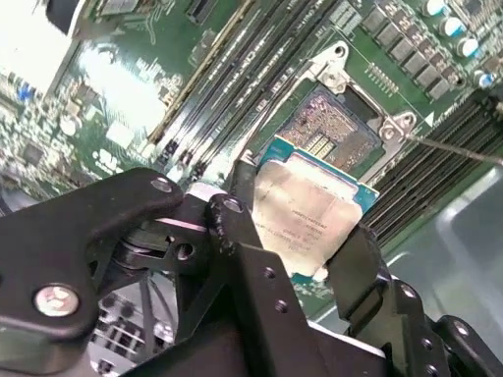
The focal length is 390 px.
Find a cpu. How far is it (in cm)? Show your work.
Pixel: (305, 209)
Endpoints: (254, 186), (344, 239)
Size in the image = √((344 − 254)² + (239 − 186)²) = 104 px
True size ≈ 4.1 cm
Distance = focal length × true size / size in the image = 390 × 4.1 / 104 = 15.4 cm
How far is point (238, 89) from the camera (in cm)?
21.4
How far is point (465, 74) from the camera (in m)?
0.211
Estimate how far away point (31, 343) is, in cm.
5.7
